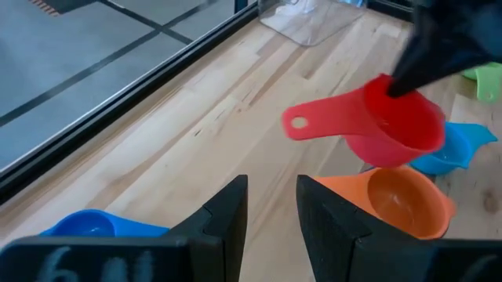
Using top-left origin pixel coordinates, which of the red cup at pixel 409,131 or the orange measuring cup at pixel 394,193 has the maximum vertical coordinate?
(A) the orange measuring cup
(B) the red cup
A

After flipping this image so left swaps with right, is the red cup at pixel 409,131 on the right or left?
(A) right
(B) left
B

